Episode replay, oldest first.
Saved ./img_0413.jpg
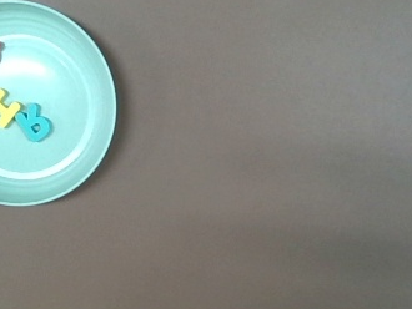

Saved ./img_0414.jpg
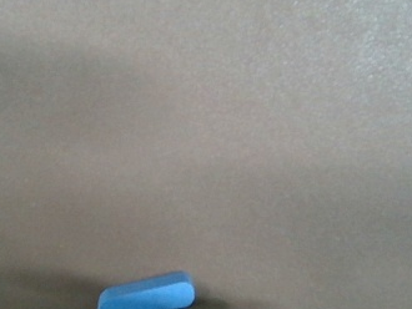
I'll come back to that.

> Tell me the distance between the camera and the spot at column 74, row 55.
139mm
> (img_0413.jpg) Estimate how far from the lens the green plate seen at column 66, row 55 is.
469mm
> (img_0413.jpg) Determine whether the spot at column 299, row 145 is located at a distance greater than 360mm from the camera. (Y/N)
Y
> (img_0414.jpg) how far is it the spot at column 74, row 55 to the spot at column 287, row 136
68mm
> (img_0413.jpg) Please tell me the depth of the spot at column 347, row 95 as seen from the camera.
514mm
